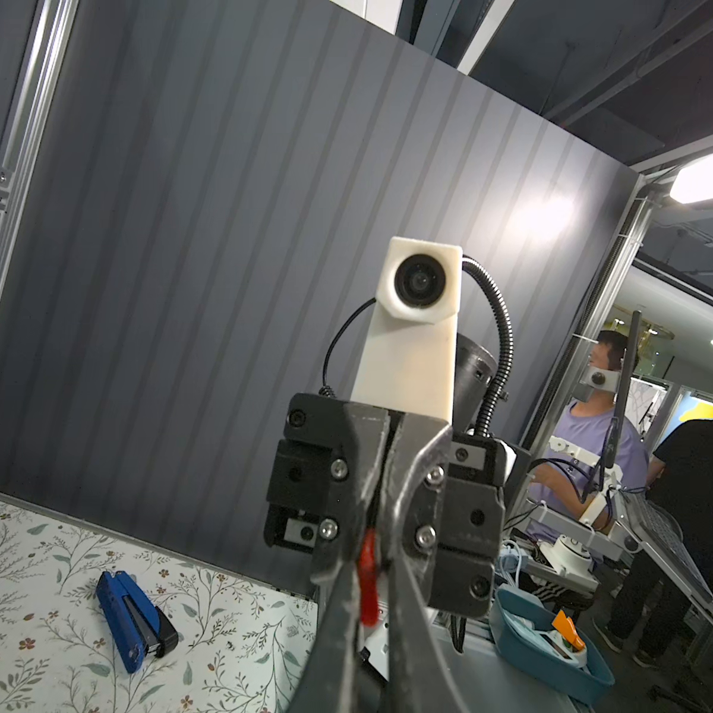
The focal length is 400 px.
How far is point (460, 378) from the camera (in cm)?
24.6
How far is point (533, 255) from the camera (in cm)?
74.8
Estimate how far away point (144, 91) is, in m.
0.66
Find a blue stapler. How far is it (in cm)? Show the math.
Location: (142, 630)
Opposite edges: (106, 571), (153, 652)
Apparent size = √((153 − 106)² + (652 − 571)²) = 94 px
Actual size ≈ 13.6 cm
Depth = focal length × actual size ÷ apparent size = 400 × 13.6 ÷ 94 = 57.9 cm
